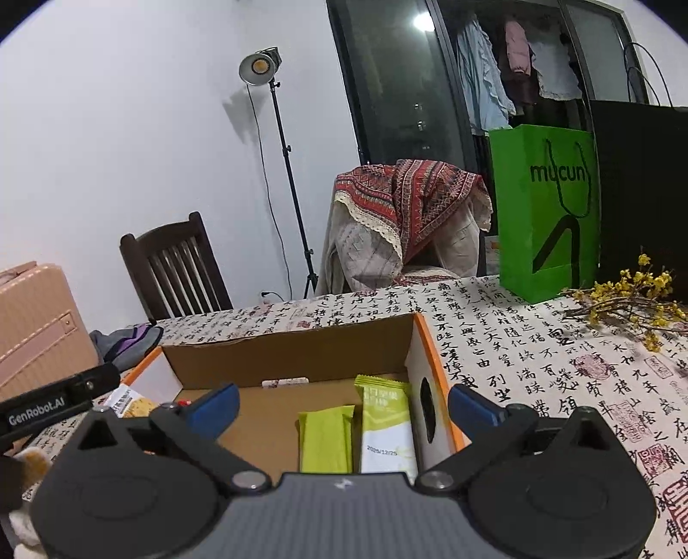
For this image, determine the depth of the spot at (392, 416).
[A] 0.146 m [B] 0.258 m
B
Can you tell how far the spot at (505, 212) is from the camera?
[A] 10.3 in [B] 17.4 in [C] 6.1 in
B
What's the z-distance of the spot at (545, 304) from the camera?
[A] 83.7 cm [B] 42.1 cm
B
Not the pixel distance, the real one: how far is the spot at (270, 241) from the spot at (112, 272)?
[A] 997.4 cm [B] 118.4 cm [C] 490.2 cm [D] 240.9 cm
B
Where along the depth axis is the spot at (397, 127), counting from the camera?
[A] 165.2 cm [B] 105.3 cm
A
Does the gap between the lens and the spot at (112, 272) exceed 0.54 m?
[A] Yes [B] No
A
